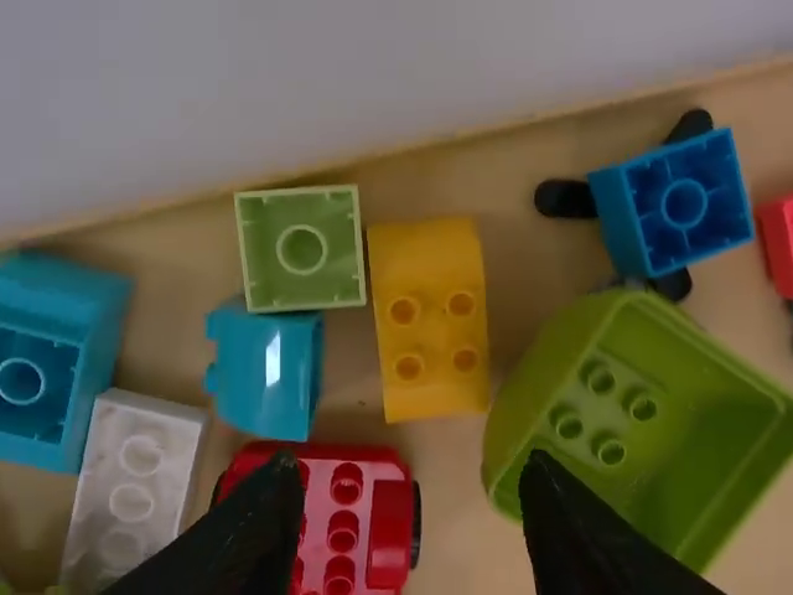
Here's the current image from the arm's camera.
Operator: If the green block located at 301,244 tows the blue block located at 673,205 behind it, which way is the pair heading in the image, right or left?
Robot: left
Operator: Horizontally speaking, is the blue block located at 673,205 between the green block located at 301,244 and the left edge of the image?
Robot: no
Operator: Suppose you tipped the photo onto its side so its top edge faced right. Which of the red block located at 359,532 or the blue block located at 673,205 would sit nearer the left edge?
Robot: the red block
